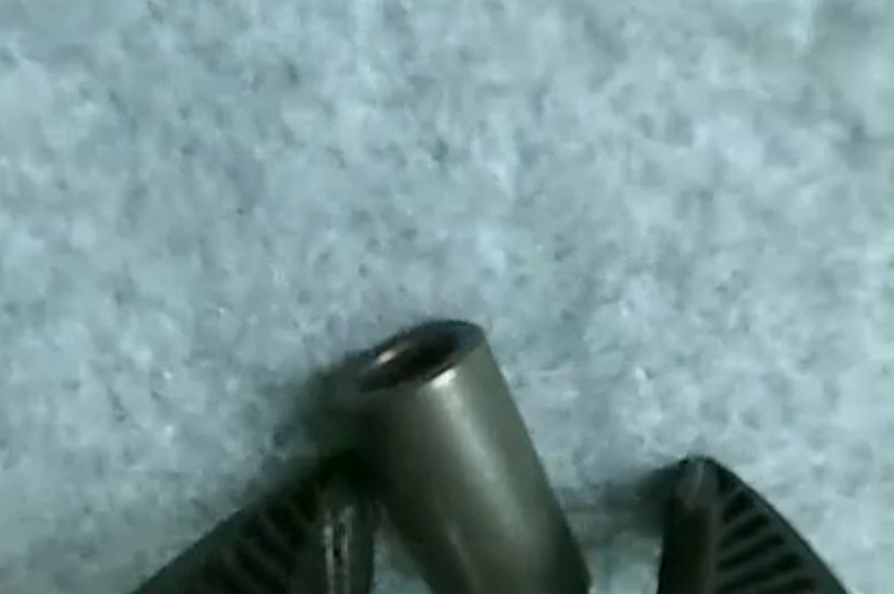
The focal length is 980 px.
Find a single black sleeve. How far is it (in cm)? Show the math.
Pixel: (457, 481)
Edges: (392, 523), (537, 457)
Apparent span = sqrt((537 - 392)**2 + (523 - 457)**2) = 159 px
Physical span ~ 1.7 cm
Depth = focal length * physical span / apparent span = 980 * 1.7 / 159 = 10.5 cm
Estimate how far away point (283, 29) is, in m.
0.101
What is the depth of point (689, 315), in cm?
11.1
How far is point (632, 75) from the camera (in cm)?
10.2
